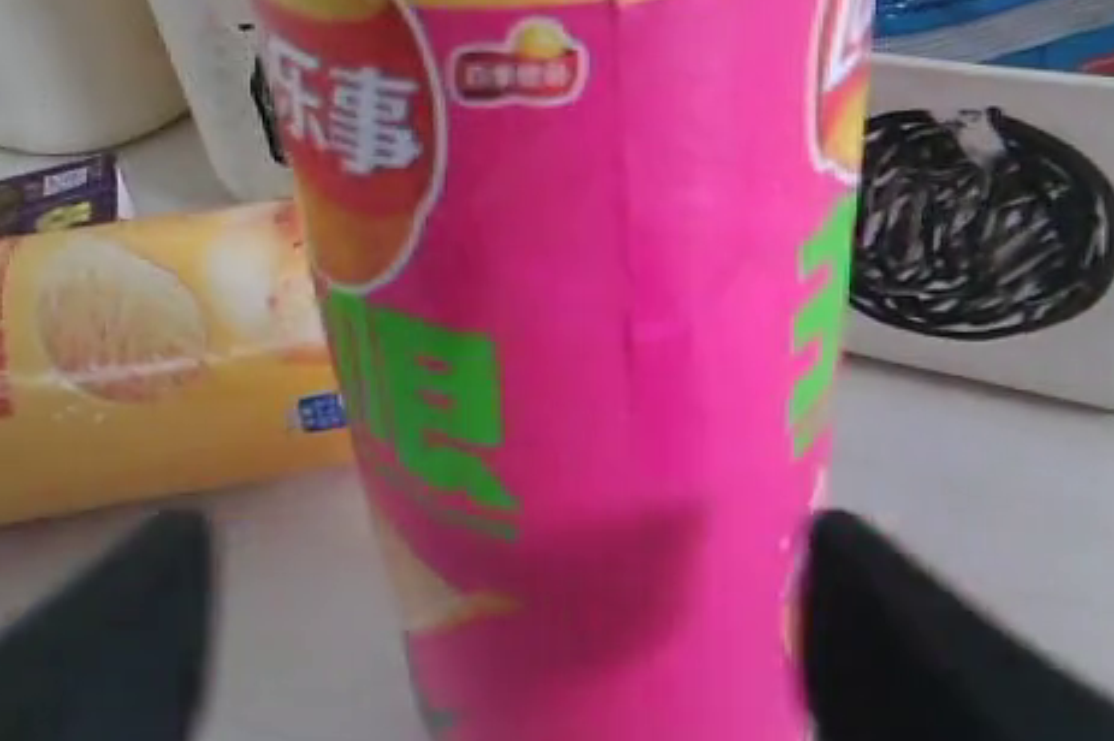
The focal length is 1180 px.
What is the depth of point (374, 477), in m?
0.146
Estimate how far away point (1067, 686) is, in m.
0.085
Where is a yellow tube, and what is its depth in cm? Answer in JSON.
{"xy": [22, 381], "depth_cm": 26.2}
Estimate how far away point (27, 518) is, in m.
0.281
